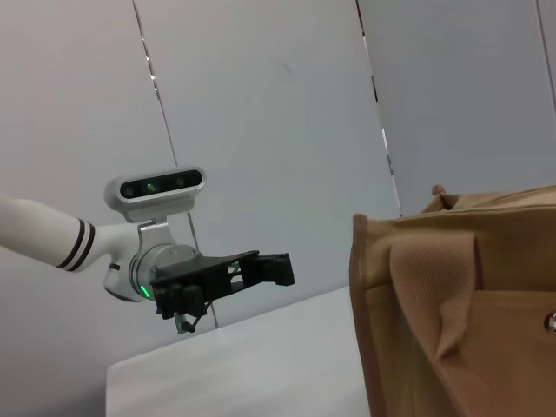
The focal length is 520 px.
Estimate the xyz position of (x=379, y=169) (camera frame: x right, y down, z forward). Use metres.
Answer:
(0.188, -0.079, 1.034)

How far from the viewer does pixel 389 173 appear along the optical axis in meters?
1.04

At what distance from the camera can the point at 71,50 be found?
852 mm

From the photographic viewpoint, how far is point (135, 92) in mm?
884

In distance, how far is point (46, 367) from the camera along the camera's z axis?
0.84 metres

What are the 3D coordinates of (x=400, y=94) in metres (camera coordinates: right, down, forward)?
(0.210, -0.208, 0.949)

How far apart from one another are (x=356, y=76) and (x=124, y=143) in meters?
0.45

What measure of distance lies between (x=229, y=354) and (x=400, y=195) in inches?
18.36

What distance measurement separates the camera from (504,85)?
0.73 meters

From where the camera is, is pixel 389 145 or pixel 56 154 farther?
pixel 389 145

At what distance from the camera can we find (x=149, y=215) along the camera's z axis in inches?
20.73

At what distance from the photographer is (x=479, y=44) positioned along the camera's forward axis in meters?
0.75

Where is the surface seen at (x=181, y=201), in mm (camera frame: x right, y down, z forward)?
(-104, -9, 531)

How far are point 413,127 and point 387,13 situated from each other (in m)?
0.20

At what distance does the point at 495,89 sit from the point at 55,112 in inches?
26.36

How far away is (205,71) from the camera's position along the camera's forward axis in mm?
921

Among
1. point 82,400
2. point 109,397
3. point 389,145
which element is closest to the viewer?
point 109,397

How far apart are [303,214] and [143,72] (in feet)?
1.23

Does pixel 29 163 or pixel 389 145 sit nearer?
pixel 29 163

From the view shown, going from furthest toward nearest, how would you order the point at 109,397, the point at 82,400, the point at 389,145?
1. the point at 389,145
2. the point at 82,400
3. the point at 109,397

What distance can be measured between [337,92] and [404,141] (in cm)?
15.7

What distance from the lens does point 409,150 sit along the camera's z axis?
0.97m
